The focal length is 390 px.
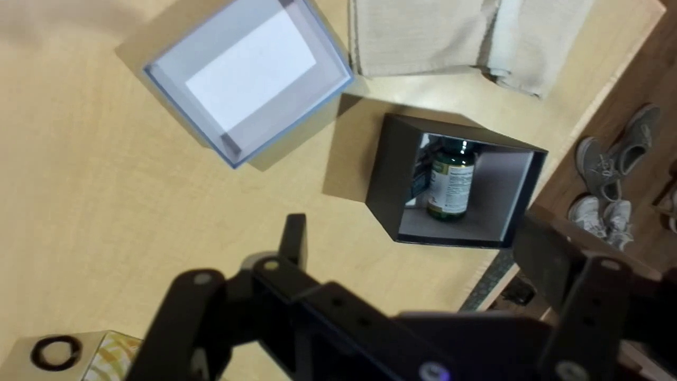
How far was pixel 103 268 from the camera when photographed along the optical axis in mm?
461

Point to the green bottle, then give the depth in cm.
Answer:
(449, 186), 47.8 cm

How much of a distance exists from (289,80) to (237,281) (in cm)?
35.2

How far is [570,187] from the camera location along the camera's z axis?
1.773m

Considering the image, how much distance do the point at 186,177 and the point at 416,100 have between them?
289mm

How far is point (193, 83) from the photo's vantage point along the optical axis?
0.411m

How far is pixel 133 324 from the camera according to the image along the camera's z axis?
49.5 cm

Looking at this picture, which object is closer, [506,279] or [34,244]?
[34,244]

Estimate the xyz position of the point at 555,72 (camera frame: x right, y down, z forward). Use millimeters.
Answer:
(276, -153, 499)

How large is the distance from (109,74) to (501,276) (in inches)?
44.53

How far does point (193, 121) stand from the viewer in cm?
38.2

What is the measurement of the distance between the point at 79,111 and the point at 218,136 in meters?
0.139

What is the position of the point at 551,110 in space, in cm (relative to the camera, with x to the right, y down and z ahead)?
(28.8, -11.1, 53.1)

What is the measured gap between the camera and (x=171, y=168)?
440 millimetres

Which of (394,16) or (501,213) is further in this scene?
(501,213)

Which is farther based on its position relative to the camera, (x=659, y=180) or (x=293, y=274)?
(x=659, y=180)

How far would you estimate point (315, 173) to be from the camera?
48.5 cm

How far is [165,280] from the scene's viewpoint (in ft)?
1.593
